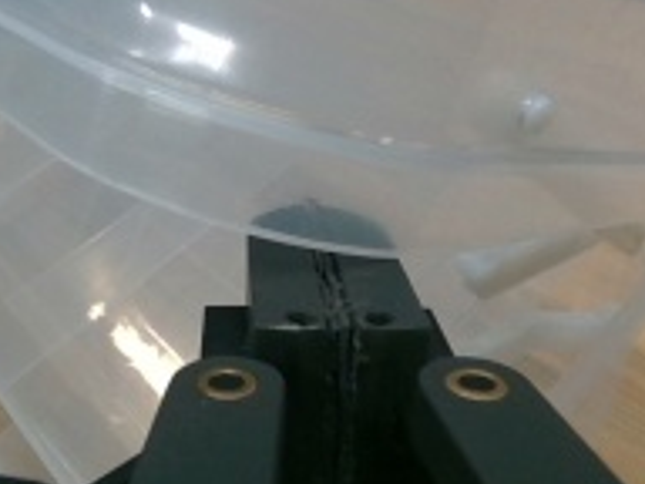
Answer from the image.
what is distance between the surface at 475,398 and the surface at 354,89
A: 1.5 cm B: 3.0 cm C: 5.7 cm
C
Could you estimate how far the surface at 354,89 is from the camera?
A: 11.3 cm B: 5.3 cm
A
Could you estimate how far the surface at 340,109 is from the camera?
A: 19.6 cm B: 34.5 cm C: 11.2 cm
C
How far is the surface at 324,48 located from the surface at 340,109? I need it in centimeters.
0.9 cm
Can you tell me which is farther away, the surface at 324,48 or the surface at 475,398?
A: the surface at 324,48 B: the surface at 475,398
A
